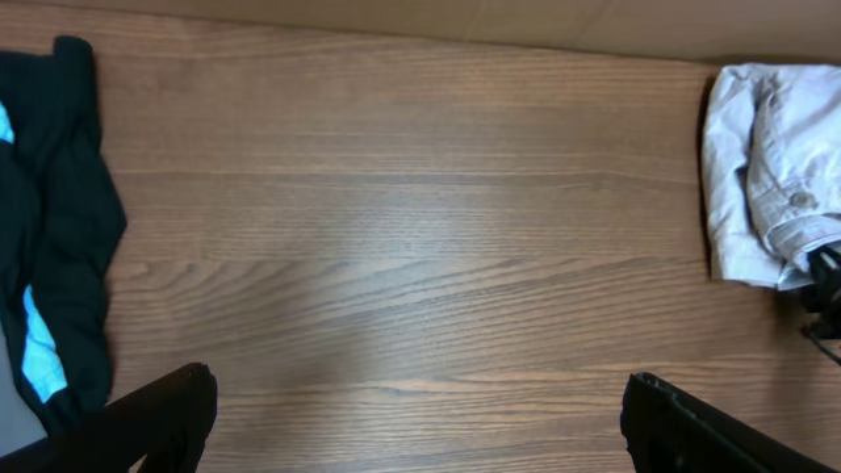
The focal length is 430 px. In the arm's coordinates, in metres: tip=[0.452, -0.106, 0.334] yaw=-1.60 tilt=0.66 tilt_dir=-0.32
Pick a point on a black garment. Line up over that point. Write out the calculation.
Black garment: pixel (62, 217)
Going straight down, the gripper lands at: (345, 327)
Error right in the picture ≈ -0.249 m
Error up in the picture ≈ 0.093 m
Picture right, in the arm's axes = (cos(yaw), sin(yaw)) = (cos(-1.60), sin(-1.60)) = (-0.029, -1.000)
Picture up, in the arm's axes = (-sin(yaw), cos(yaw)) = (1.000, -0.029)
Move = error right × picture right + error up × picture up = -0.249 × (-0.029, -1.000) + 0.093 × (1.000, -0.029) = (0.100, 0.246) m
Target = tip + move = (0.452, -0.106) + (0.100, 0.246) = (0.552, 0.140) m
Length of the move = √(0.100² + 0.246²) = 0.266 m
Already lined up (within 0.02 m)? 0.266 ≥ 0.02, so no
